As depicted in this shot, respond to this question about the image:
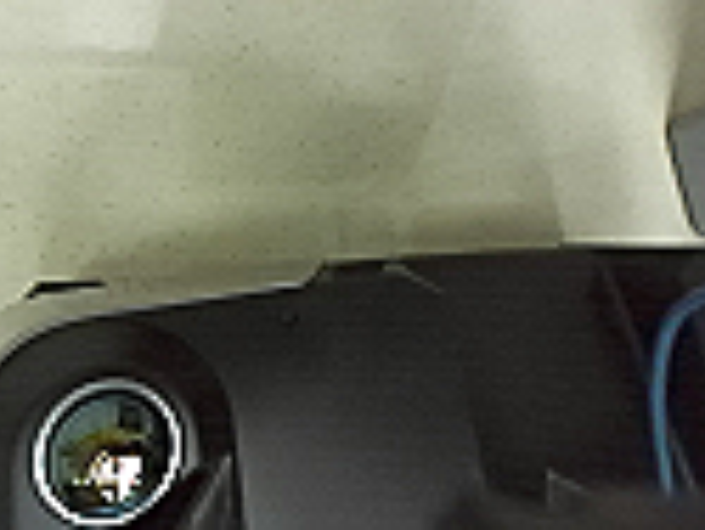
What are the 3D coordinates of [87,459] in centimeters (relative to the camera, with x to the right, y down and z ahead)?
(-9.2, 6.8, 17.0)

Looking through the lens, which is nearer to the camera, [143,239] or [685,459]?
[685,459]

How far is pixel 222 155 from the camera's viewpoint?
20.19 inches

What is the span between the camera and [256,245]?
20.37 inches

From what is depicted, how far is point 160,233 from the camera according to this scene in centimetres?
47.4

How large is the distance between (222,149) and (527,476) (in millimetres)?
394

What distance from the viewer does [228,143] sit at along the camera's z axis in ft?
1.698

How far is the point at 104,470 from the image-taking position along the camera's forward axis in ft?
0.566

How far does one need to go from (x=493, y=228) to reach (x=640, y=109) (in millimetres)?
358

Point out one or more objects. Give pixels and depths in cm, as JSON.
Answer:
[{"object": "pale speckled floor", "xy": [256, 126], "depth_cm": 53.4}]

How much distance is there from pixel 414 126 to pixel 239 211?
25.1 centimetres

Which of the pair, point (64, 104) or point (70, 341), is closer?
point (70, 341)

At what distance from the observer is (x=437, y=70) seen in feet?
2.163

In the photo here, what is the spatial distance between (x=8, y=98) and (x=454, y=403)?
0.448m

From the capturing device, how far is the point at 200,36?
1.698 feet

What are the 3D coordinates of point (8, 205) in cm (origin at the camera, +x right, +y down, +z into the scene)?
(-29.8, -5.2, 41.8)

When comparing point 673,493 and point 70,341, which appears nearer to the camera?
point 70,341

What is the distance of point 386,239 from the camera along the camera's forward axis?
59.3cm
